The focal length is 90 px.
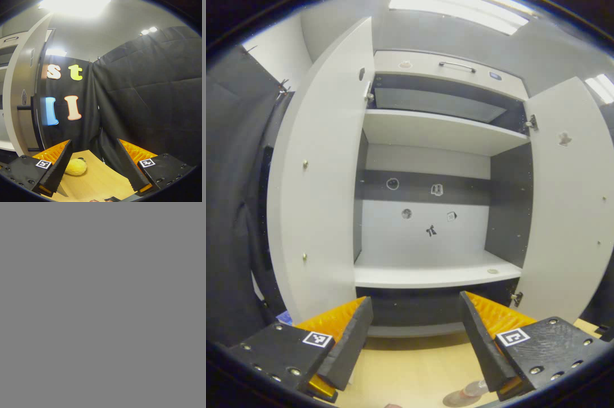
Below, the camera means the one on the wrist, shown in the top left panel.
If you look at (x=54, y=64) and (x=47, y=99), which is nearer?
(x=47, y=99)

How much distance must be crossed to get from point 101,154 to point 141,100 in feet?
2.706

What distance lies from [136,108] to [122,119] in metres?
0.189

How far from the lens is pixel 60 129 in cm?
76.5

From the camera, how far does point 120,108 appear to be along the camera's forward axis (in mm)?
779

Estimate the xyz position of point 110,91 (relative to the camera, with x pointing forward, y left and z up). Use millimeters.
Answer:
(882, -92, 103)

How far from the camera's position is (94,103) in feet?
3.427

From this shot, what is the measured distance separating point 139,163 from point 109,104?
2.786ft

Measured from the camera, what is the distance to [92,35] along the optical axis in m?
1.284

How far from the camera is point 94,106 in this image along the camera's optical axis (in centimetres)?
103.3

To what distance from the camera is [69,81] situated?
961 millimetres

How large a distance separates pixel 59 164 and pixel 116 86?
2.668ft

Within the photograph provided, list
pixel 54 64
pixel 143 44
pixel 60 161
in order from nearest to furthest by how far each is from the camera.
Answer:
pixel 60 161 → pixel 143 44 → pixel 54 64

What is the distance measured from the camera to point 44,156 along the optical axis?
7.3 cm

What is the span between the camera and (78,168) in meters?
0.387

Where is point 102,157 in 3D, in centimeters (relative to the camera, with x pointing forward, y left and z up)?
(89.0, -3.2, -78.2)

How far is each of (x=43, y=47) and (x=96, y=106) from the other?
86.5 centimetres

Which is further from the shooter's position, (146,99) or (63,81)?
(63,81)

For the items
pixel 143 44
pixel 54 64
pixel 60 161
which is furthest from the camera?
pixel 54 64

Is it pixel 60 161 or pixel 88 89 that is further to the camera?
pixel 88 89

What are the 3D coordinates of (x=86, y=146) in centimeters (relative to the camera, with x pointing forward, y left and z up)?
(88.9, 15.9, -58.7)

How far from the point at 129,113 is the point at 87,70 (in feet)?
2.872

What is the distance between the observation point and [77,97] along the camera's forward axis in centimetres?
98.0
